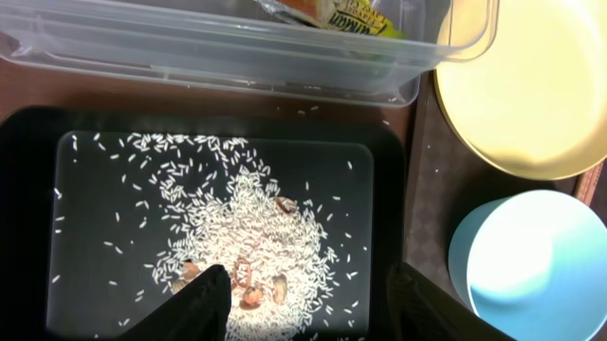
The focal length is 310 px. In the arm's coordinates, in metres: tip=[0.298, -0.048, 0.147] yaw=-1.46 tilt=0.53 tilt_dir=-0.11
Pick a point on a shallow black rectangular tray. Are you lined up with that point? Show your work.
Shallow black rectangular tray: at (34, 128)
Spot straight below the gripper: (280, 223)
Offset right in the picture: about -0.171 m
Offset up in the picture: about 0.067 m
Picture right, in the arm's axes = (cos(yaw), sin(yaw)) = (cos(-1.46), sin(-1.46)) = (0.111, -0.994)
Picture up, in the arm's axes = (-sin(yaw), cos(yaw)) = (0.994, 0.111)
Move = offset right * picture right + offset up * picture up = -0.171 * (0.111, -0.994) + 0.067 * (0.994, 0.111) = (0.048, 0.177) m
Goal = tip + move = (0.298, -0.048) + (0.048, 0.177) = (0.346, 0.129) m
Length of the move = sqrt(0.048^2 + 0.177^2) = 0.183 m
Lined up (within 0.02 m)? 0.183 >= 0.02, so no
